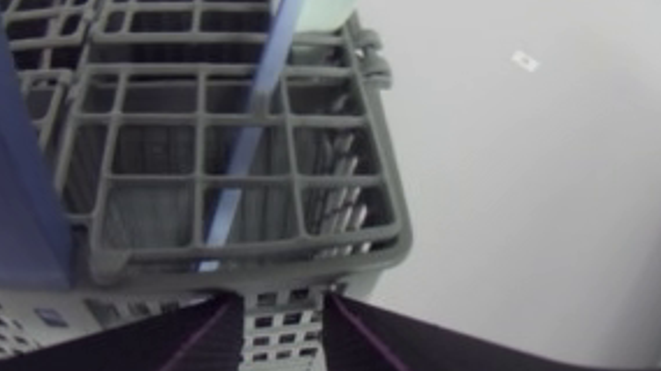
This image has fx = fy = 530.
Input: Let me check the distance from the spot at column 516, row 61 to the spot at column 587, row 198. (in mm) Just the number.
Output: 115
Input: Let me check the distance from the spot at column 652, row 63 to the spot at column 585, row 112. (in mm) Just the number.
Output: 129
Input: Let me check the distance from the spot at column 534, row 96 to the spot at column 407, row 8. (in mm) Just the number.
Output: 111
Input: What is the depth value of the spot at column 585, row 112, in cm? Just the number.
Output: 32.3
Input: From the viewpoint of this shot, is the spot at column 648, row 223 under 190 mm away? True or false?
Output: false
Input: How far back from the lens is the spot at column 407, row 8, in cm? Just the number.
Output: 36.2
